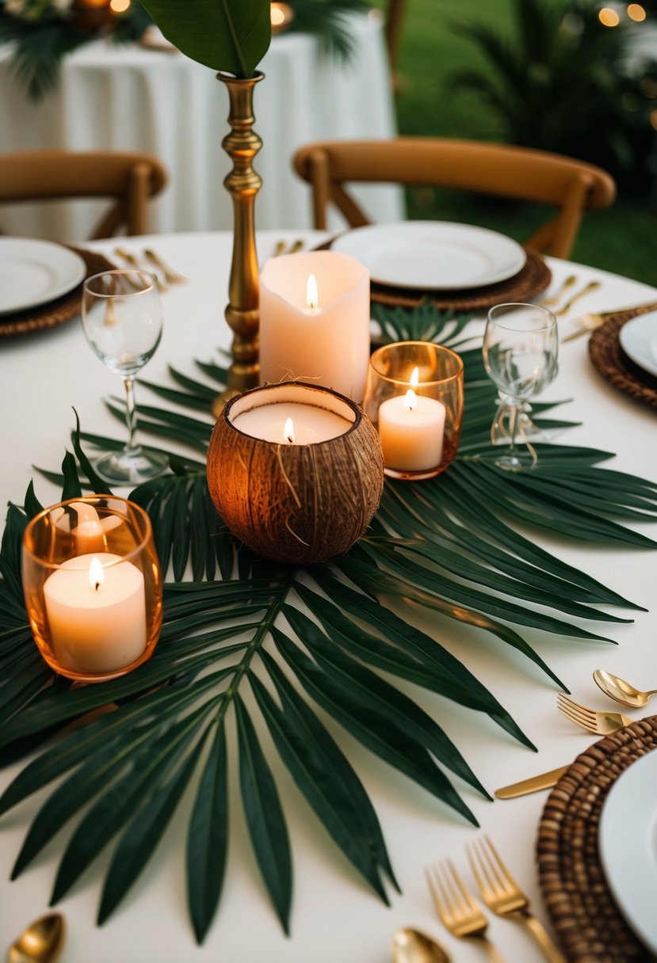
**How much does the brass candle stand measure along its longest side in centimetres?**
I make the brass candle stand about 29.0 centimetres.

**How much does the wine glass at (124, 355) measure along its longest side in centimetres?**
I make the wine glass at (124, 355) about 18.0 centimetres.

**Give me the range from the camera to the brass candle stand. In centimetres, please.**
122.2 centimetres.

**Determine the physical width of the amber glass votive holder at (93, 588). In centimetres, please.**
Close to 9.3 centimetres.

